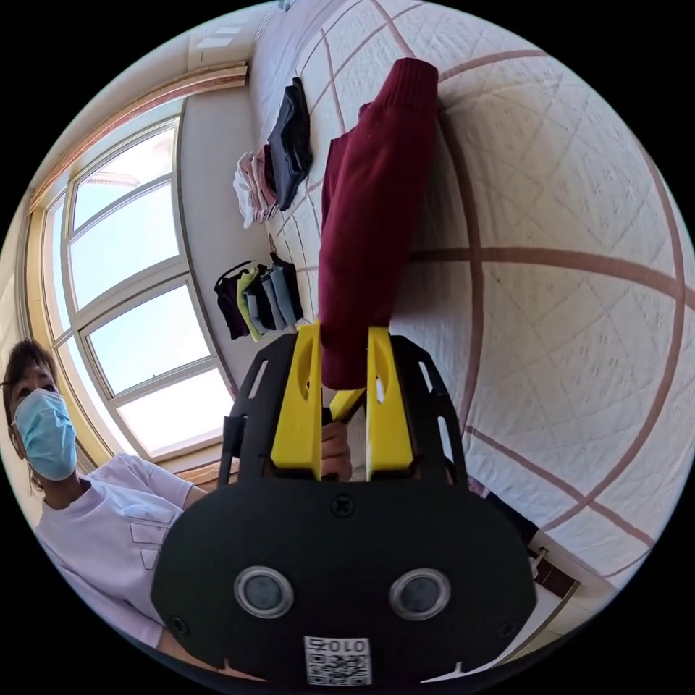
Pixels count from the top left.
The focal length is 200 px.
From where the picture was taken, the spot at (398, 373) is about 9cm away.
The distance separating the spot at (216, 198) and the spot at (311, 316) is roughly 91cm.
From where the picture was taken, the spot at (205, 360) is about 123cm away.
